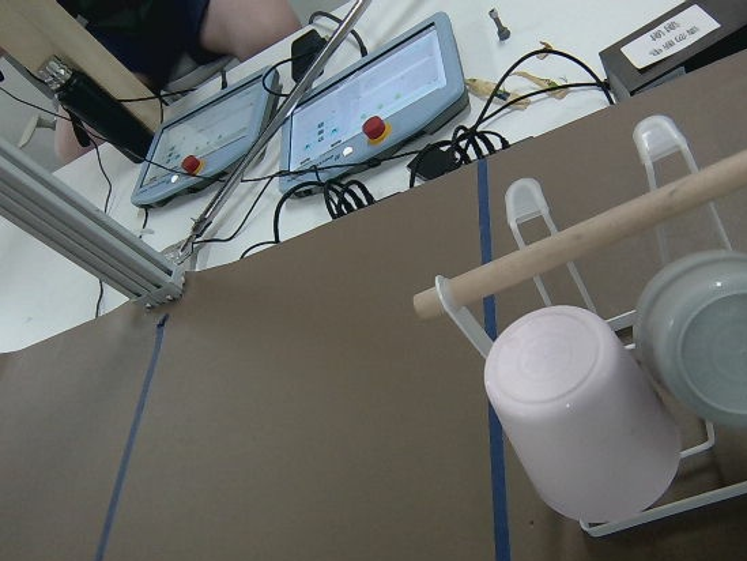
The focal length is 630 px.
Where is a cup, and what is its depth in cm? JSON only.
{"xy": [591, 432], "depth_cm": 24.6}
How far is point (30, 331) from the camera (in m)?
1.120
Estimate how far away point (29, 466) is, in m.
0.705
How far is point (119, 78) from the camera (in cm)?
125.3
